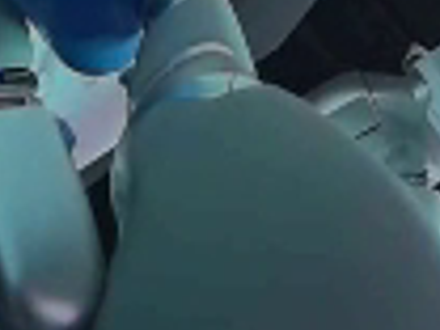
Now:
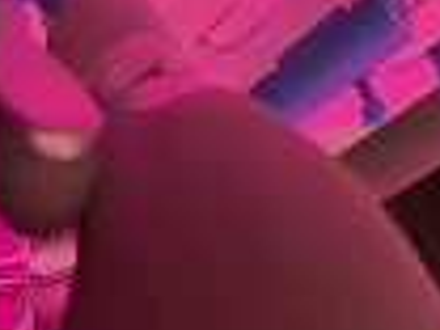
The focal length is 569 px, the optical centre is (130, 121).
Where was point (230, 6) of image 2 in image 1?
out of view
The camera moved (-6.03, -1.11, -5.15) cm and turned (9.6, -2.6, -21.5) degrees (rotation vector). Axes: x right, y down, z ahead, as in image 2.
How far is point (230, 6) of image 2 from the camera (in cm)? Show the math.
In image 1: out of view, so can't triangulate
Depth ≈ 17.8 cm
